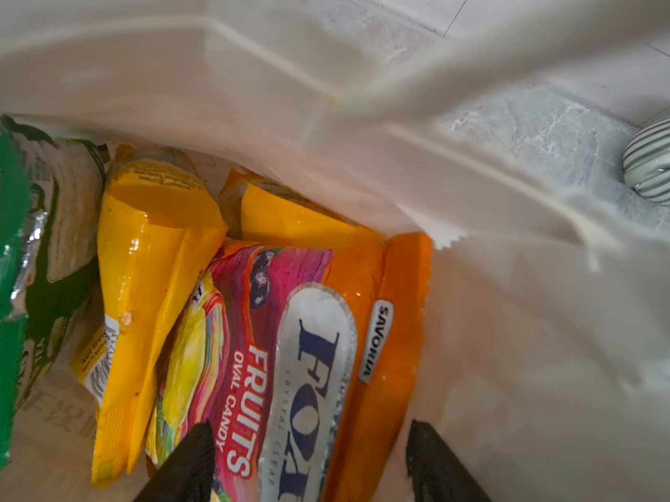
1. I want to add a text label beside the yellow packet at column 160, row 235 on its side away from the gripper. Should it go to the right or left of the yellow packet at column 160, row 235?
left
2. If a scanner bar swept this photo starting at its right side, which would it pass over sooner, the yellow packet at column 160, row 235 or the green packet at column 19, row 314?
the yellow packet
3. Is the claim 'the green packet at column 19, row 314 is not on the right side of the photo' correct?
yes
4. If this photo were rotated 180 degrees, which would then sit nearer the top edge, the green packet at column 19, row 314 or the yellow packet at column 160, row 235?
the green packet
